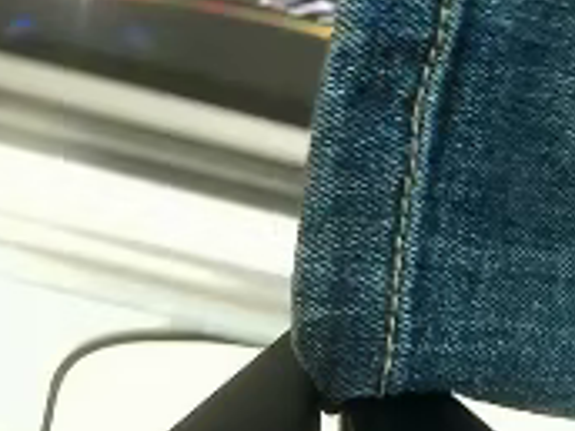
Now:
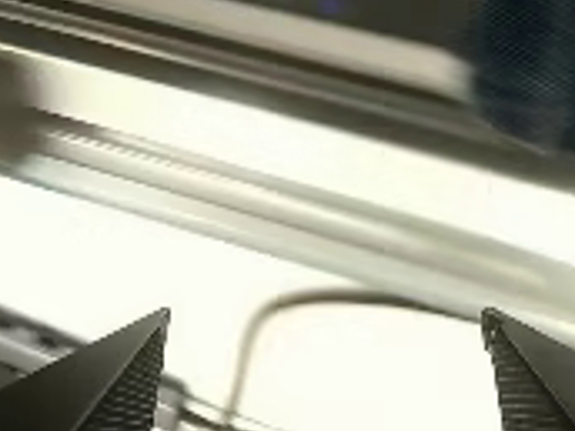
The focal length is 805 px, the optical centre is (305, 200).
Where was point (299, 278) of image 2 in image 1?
[106, 323]
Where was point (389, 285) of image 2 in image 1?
[194, 326]
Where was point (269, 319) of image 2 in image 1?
[74, 363]
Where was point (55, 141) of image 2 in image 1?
out of view
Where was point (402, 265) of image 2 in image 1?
[206, 308]
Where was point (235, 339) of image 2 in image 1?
[41, 383]
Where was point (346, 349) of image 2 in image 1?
[154, 387]
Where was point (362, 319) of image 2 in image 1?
[169, 358]
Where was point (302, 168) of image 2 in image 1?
[107, 221]
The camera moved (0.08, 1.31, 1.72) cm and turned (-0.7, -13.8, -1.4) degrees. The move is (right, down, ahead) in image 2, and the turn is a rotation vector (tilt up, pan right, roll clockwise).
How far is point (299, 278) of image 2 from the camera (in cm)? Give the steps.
Match in image 1: (106, 323)
Lens distortion: small
With the camera's turn undone = (106, 323) rotated by (0.7, 13.8, 1.4) degrees = (301, 307)
Shift in y = 307 - 278 = 29 px
Pixels from centre = 307 - 200 = 107 px
Depth = (focal length * move down - pixels from centre * move ahead) / shift = (805 * 1.31 - 107 * 1.72) / 29 = (1054.55 - 184.04) / 29 = 870.51 / 29 = 30.0 cm
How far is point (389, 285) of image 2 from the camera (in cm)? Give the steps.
Match in image 1: (194, 326)
Lens distortion: small
With the camera's turn undone = (194, 326) rotated by (0.7, 13.8, 1.4) degrees = (386, 315)
Shift in y = 315 - 285 = 30 px
Pixels from centre = 315 - 200 = 115 px
Depth = (focal length * move down - pixels from centre * move ahead) / shift = (805 * 1.31 - 115 * 1.72) / 30 = (1054.55 - 197.8) / 30 = 856.75 / 30 = 28.6 cm
